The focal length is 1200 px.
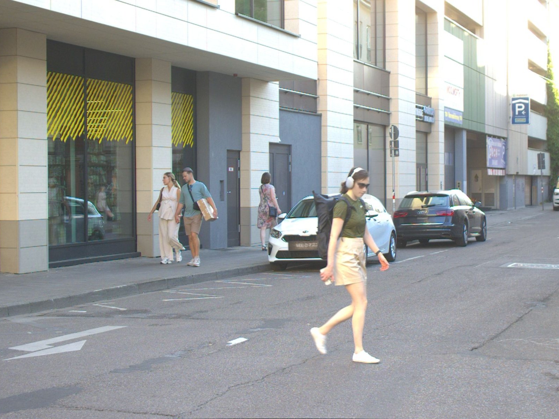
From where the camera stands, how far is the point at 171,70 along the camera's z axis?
916 inches

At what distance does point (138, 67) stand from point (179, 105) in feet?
3.98

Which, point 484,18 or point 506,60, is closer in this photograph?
point 484,18

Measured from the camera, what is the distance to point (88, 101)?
68.8 ft

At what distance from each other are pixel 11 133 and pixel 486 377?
10.5 meters

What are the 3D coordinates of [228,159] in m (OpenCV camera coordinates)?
(-1.12, -1.10, 26.25)

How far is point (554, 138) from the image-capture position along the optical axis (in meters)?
79.8

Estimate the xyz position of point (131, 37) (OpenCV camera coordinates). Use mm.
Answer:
(-2324, -2692, 18845)

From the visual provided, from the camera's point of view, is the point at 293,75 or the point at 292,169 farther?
the point at 292,169

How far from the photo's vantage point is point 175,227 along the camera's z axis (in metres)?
21.9

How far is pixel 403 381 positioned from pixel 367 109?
85.2 feet

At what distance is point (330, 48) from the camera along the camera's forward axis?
92.8 ft

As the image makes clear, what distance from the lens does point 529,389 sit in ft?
32.6

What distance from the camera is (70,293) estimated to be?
16.9 meters

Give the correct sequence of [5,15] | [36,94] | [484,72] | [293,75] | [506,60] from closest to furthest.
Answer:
[5,15] → [36,94] → [293,75] → [484,72] → [506,60]

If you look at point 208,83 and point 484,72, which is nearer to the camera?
point 208,83

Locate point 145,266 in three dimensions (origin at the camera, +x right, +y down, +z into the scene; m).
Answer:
(-2.53, 1.07, 22.62)

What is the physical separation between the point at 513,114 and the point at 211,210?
4391 centimetres

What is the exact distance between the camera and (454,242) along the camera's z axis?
30.5 m

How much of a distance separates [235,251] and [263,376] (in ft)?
53.3

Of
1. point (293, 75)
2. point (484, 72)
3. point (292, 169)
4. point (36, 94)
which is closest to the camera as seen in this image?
point (36, 94)

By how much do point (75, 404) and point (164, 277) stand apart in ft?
36.4

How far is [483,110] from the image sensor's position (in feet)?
180
